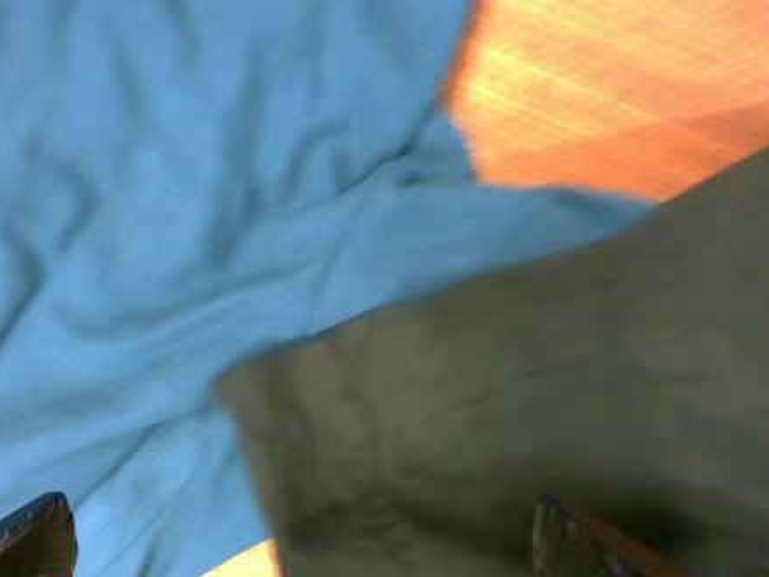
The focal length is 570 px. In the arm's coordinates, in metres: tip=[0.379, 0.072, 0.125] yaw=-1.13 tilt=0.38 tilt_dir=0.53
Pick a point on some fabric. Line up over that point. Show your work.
Fabric: at (630, 378)
Going straight down, the gripper lands at: (315, 383)
Error right in the picture ≈ 0.126 m
Error up in the picture ≈ 0.002 m
Picture right, in the arm's axes = (cos(yaw), sin(yaw)) = (cos(-1.13), sin(-1.13)) = (0.427, -0.904)
Picture up, in the arm's axes = (-sin(yaw), cos(yaw)) = (0.904, 0.427)
Move = error right · picture right + error up · picture up = 0.126 · (0.427, -0.904) + 0.002 · (0.904, 0.427) = (0.056, -0.113) m
Goal = tip + move = (0.379, 0.072) + (0.056, -0.113) = (0.435, -0.041) m
Length of the move = √(0.056² + (-0.113)²) = 0.126 m
Already lined up (within 0.02 m)? 0.126 ≥ 0.02, so no
